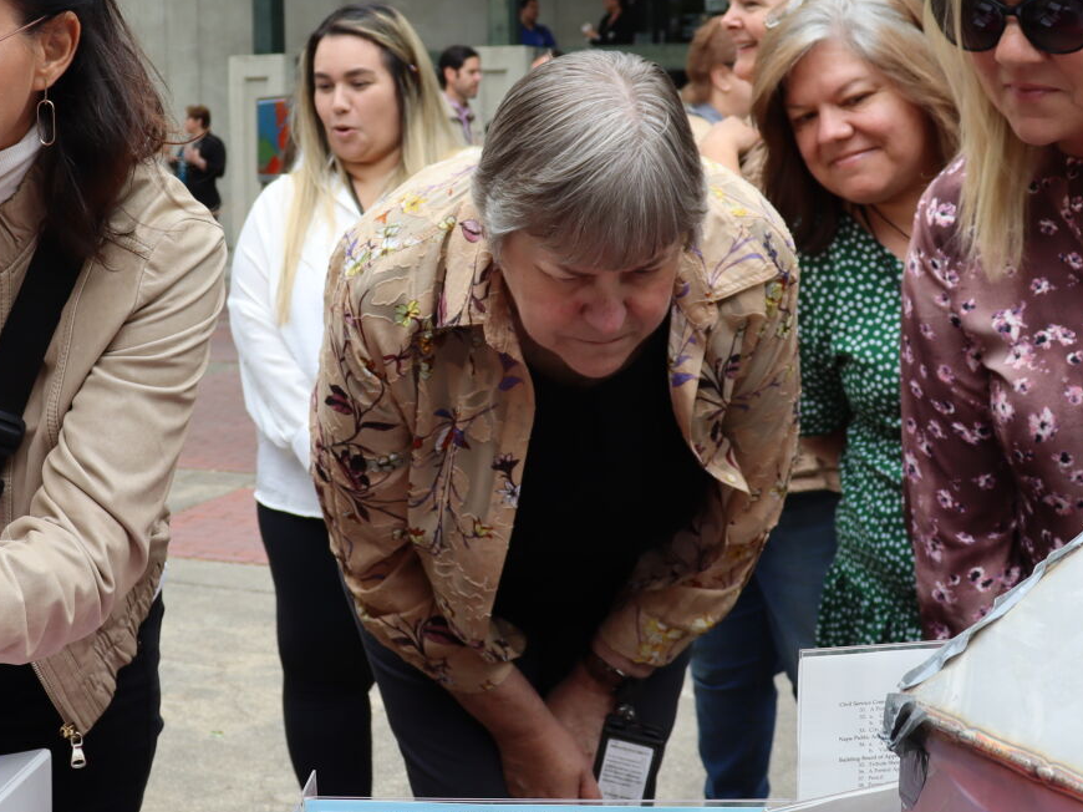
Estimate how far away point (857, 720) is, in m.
1.214
